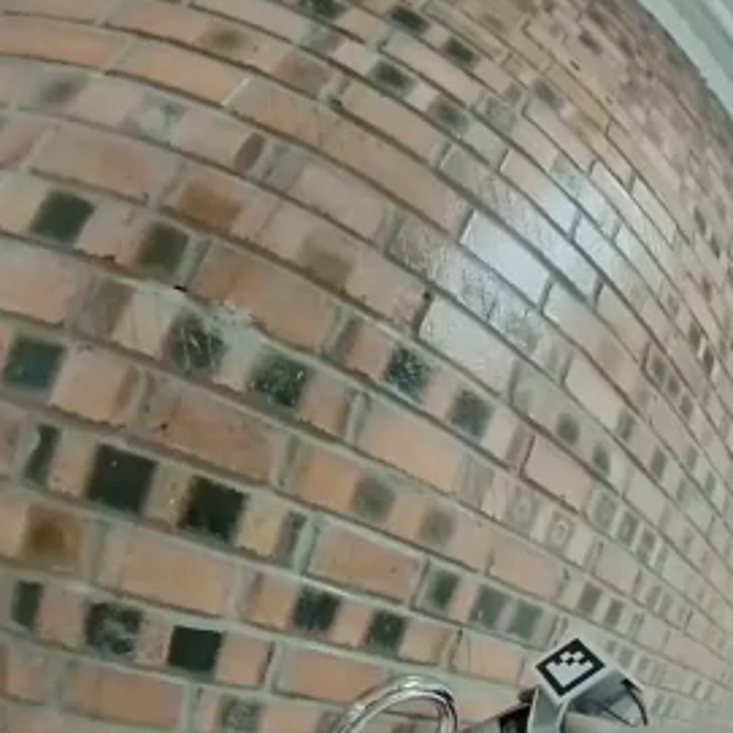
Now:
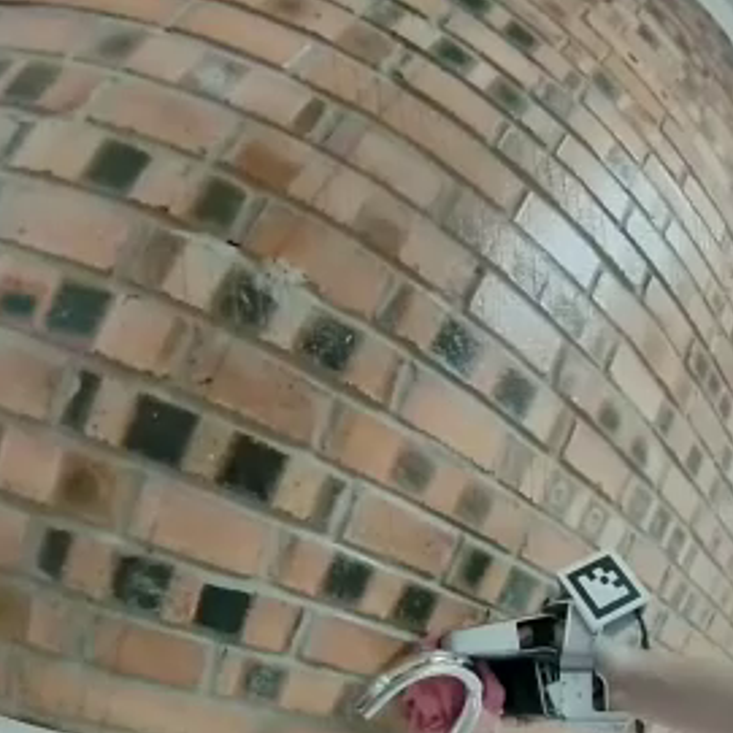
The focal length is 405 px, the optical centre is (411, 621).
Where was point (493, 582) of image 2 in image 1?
[463, 602]
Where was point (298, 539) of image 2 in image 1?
[264, 575]
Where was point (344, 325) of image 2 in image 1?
[294, 362]
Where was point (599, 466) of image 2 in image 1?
[561, 478]
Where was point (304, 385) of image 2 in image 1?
[259, 424]
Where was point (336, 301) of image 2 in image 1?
[285, 338]
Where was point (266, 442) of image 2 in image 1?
[225, 483]
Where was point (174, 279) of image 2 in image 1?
[124, 329]
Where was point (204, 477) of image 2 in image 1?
[166, 522]
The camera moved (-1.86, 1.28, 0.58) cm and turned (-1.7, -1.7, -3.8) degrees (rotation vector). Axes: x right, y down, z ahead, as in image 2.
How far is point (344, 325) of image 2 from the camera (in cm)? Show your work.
Match in image 1: (294, 362)
Lens distortion: too large to triangulate
Depth ≈ 29.2 cm
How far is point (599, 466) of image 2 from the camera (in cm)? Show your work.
Match in image 1: (561, 478)
Lens distortion: too large to triangulate
Depth ≈ 45.4 cm
